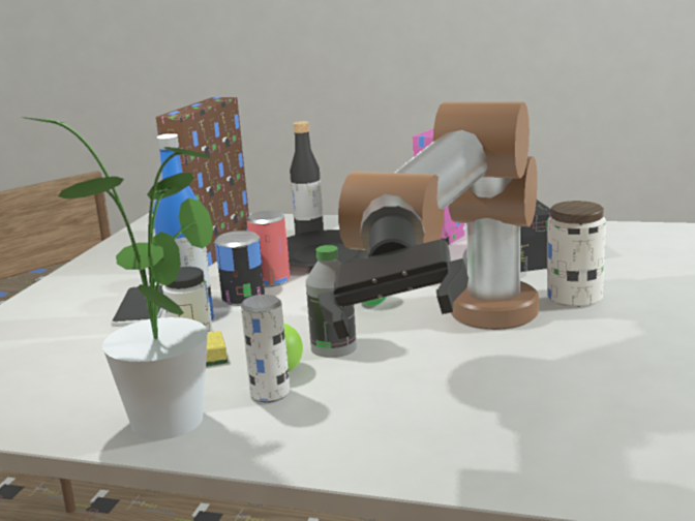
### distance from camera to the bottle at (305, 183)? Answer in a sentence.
The bottle at (305, 183) sits about 1.76 m away.

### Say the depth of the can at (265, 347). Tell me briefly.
Somewhere near 1.13 m.

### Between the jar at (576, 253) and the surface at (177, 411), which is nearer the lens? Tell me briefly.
The surface at (177, 411), it seems.

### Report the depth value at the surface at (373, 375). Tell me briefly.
Close to 1.22 m.

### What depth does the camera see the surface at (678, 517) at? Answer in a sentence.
The camera is 0.90 m from the surface at (678, 517).

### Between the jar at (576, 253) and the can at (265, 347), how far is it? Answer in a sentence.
That's roughly 0.52 m.

